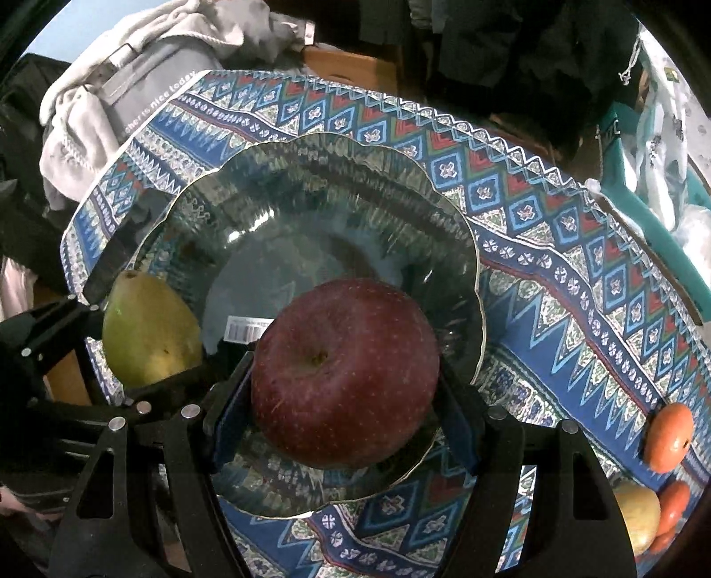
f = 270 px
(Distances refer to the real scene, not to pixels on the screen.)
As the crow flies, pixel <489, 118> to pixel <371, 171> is 23.4 inches.
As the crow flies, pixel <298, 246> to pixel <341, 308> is 4.8 inches.
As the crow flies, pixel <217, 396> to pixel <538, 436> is 4.2 inches.
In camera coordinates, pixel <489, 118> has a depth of 20.0 inches.
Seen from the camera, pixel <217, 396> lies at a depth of 3.1 inches.
